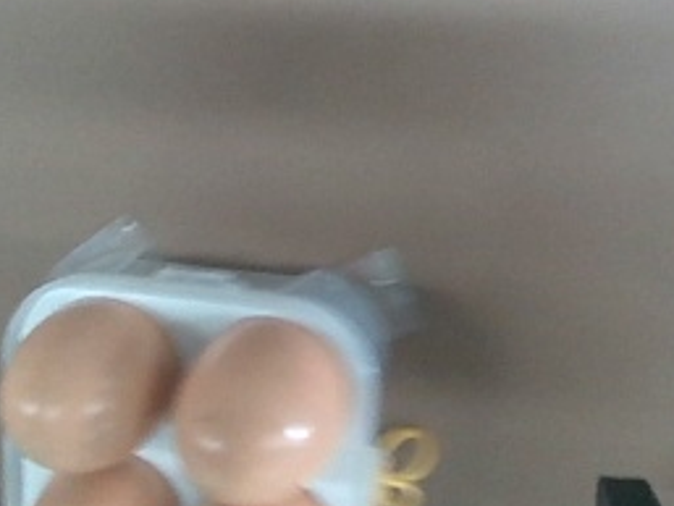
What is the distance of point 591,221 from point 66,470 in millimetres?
154

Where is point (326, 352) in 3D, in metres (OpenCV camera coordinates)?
(-0.002, 0.025, 0.266)

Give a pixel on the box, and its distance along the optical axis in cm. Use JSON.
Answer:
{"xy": [45, 313], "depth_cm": 28.0}

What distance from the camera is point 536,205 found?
11.09 inches

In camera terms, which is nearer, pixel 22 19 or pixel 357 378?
pixel 357 378

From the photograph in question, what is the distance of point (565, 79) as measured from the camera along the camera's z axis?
0.270 m

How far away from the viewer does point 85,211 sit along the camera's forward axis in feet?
1.010

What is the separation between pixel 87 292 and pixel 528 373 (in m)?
0.126

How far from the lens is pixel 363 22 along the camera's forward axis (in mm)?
276

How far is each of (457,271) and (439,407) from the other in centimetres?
4.2

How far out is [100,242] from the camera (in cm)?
30.9

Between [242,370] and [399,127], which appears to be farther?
[399,127]

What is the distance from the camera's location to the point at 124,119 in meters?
0.297

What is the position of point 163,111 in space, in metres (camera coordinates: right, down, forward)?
(-0.050, -0.041, 0.294)

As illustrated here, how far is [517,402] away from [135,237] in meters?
0.123

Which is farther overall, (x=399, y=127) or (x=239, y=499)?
(x=399, y=127)

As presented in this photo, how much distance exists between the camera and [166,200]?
0.991ft

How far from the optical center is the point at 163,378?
27.7 cm
